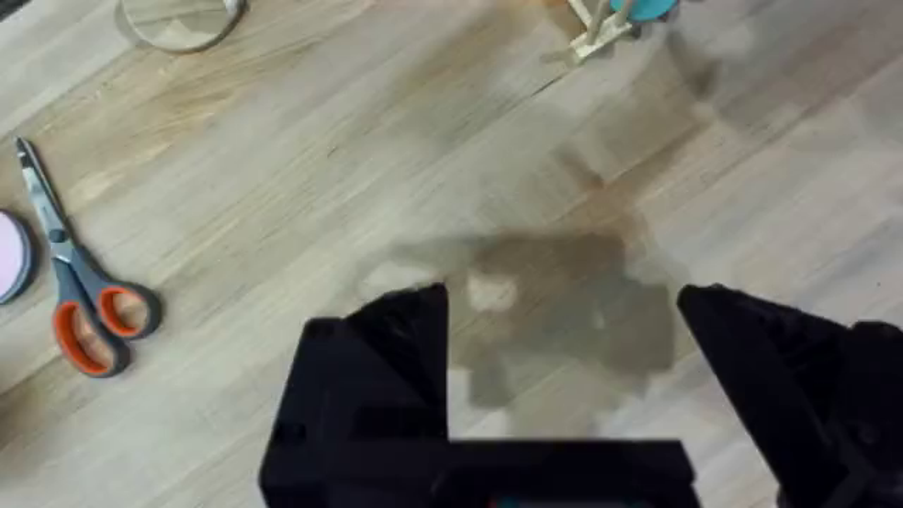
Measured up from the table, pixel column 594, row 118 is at 0.0 cm.
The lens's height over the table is 39.4 cm.
